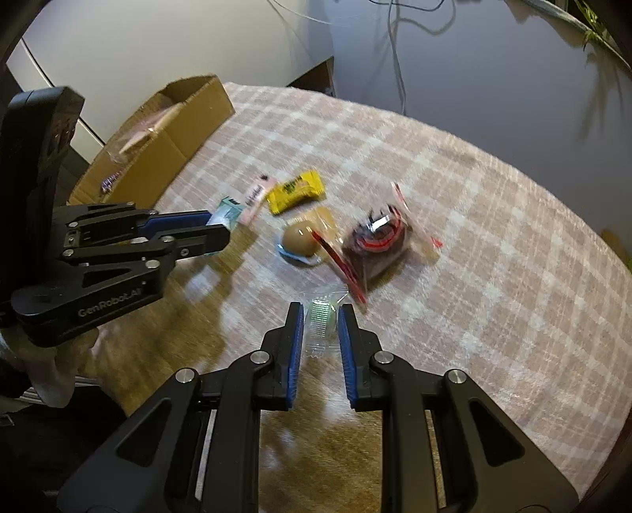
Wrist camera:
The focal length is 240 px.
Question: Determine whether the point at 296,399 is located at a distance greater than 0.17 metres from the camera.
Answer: no

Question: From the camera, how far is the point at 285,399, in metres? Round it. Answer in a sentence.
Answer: The point at 285,399 has a depth from the camera of 0.06 metres.

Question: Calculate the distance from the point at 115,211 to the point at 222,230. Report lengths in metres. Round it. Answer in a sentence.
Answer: The point at 115,211 and the point at 222,230 are 0.09 metres apart.

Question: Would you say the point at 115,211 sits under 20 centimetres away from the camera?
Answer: yes

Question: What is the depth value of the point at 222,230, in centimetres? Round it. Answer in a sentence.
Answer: Seen from the camera, the point at 222,230 lies at a depth of 15 centimetres.

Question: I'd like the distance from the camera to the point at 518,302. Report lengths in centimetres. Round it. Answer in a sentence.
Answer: The camera is separated from the point at 518,302 by 13 centimetres.

